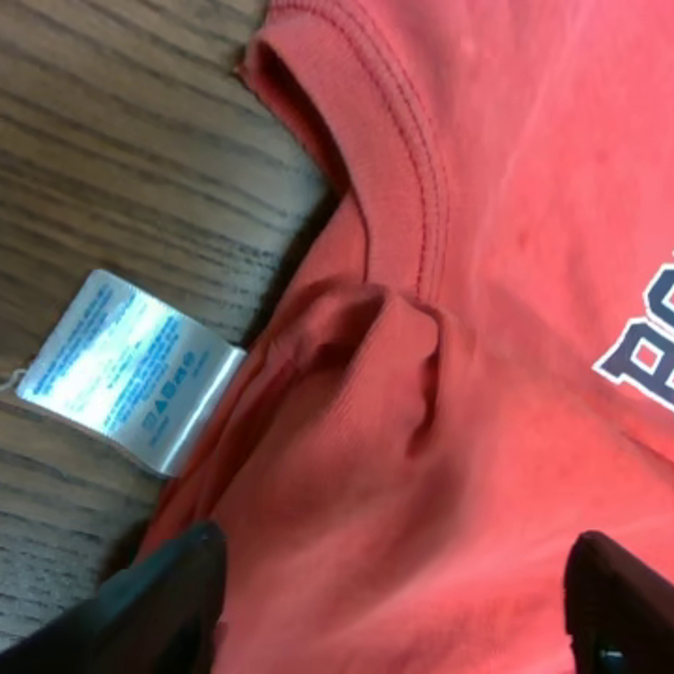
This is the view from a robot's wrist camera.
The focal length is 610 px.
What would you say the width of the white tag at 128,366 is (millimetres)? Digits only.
37
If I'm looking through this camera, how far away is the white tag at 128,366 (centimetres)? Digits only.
13.5
